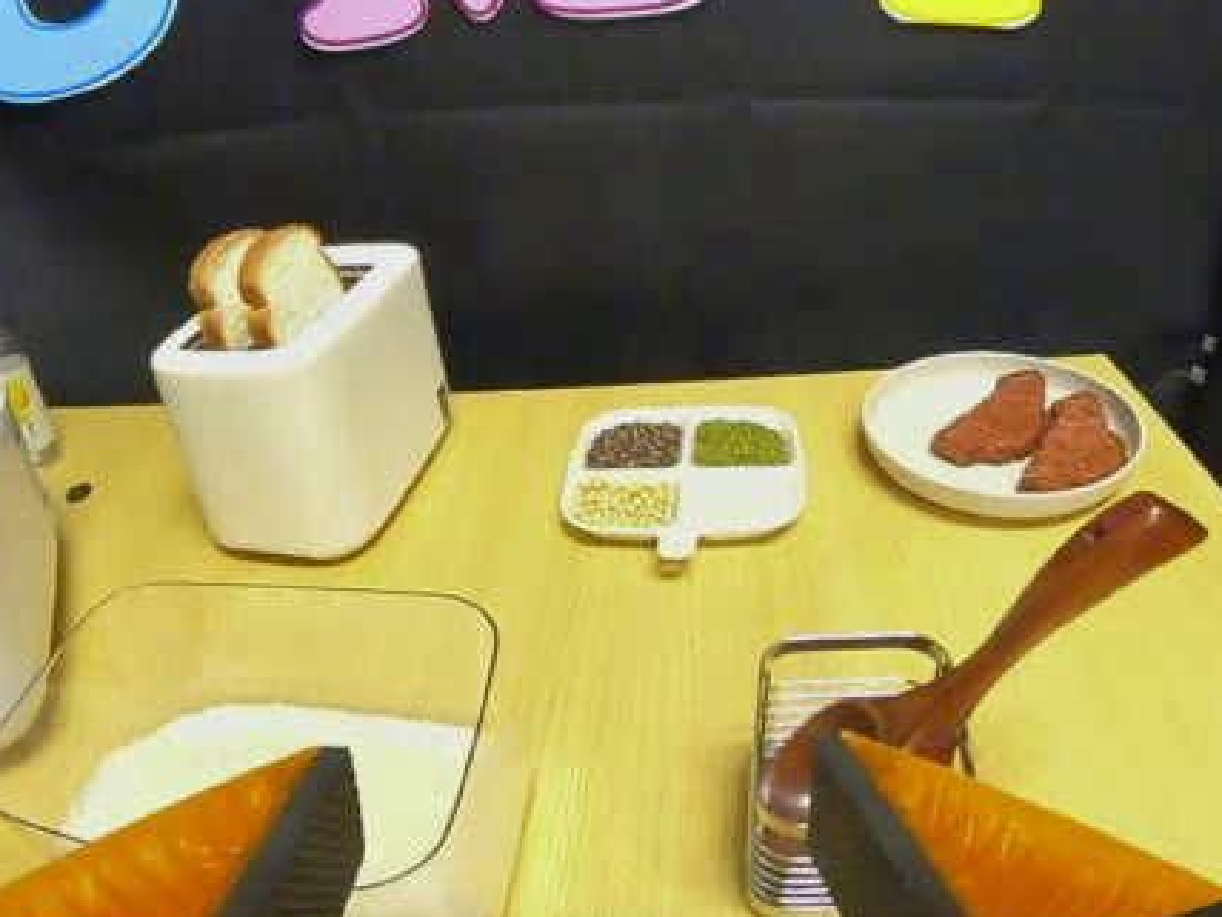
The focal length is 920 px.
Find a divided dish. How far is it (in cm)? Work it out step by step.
Pixel: (683, 472)
Opposite edges: (560, 487), (805, 479)
Apparent size = √((805 − 560)² + (487 − 479)²) = 245 px
Physical size ≈ 16.4 cm
Depth = focal length × physical size ÷ apparent size = 920 × 16.4 ÷ 245 = 61.6 cm
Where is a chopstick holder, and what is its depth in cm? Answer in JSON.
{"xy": [786, 881], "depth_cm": 29.0}
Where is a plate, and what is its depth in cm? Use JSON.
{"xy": [917, 415], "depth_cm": 63.9}
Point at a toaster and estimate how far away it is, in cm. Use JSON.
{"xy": [306, 407], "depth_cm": 53.8}
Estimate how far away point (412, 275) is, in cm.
66.4
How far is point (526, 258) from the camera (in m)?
0.83
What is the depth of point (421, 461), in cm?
66.7
